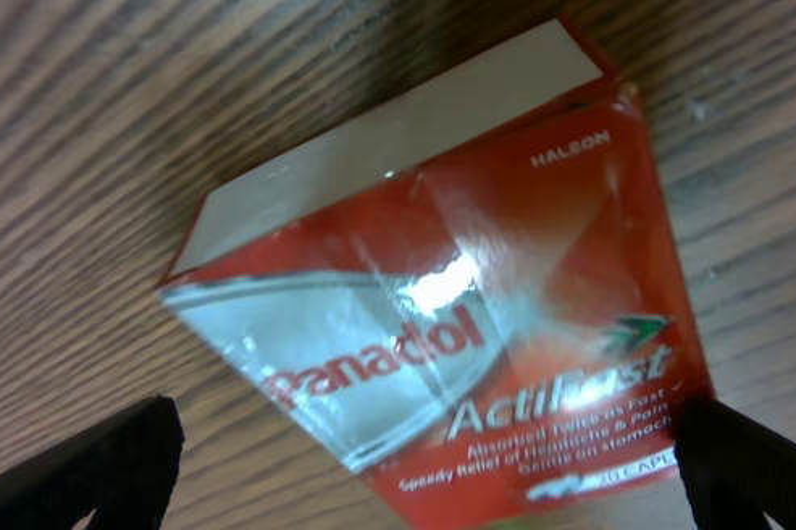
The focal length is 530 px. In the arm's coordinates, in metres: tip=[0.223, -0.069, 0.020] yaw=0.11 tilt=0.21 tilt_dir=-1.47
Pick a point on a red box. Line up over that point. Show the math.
Red box: pixel (443, 320)
Spot straight below the gripper: (420, 429)
Offset right in the image ~ 0.004 m
Offset up in the image ~ 0.028 m
Image right, in the arm's axes = (cos(yaw), sin(yaw)) = (cos(0.11), sin(0.11)) = (0.994, 0.110)
Image up, in the arm's axes = (-sin(yaw), cos(yaw)) = (-0.110, 0.994)
Move = offset right * image right + offset up * image up = 0.004 * (0.994, 0.110) + 0.028 * (-0.110, 0.994) = (0.001, 0.028) m
Goal = tip + move = (0.223, -0.069) + (0.001, 0.028) = (0.224, -0.041) m
Distance to move = sqrt(0.001**2 + 0.028**2) = 0.028 m
Lined up before moving (within 0.02 m)? 0.028 >= 0.02, so no
